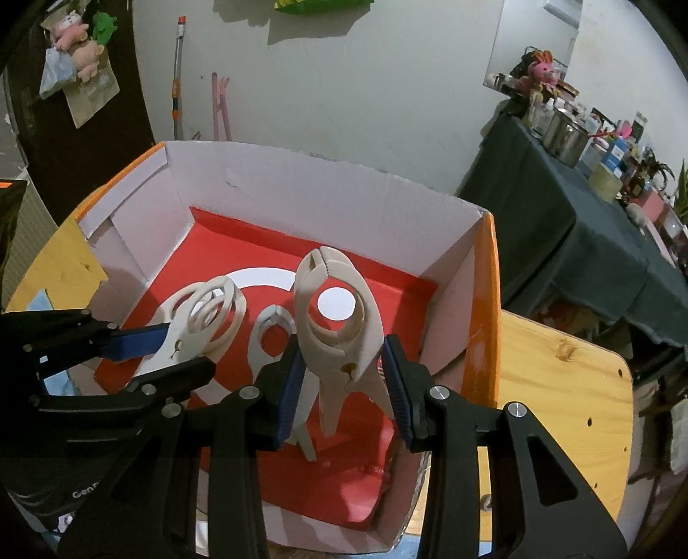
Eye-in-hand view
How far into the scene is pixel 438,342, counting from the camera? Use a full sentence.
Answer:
Measured from the camera, pixel 438,342 is 0.167 metres away.
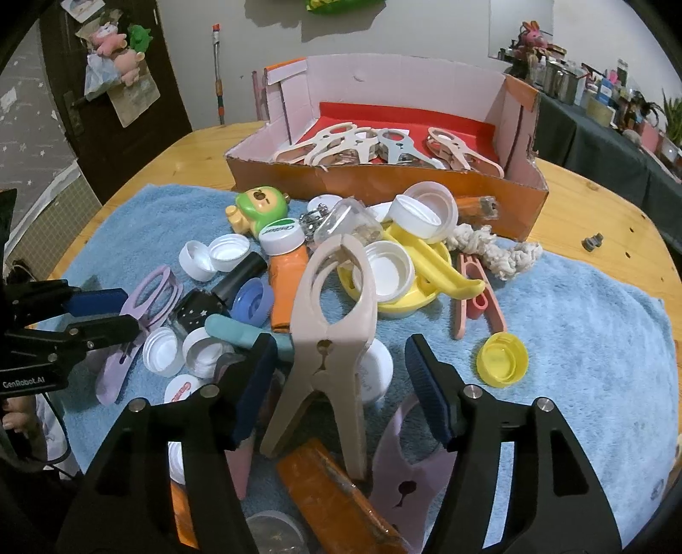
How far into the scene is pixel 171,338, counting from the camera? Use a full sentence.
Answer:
Measured from the camera, pixel 171,338 is 0.133 metres away.
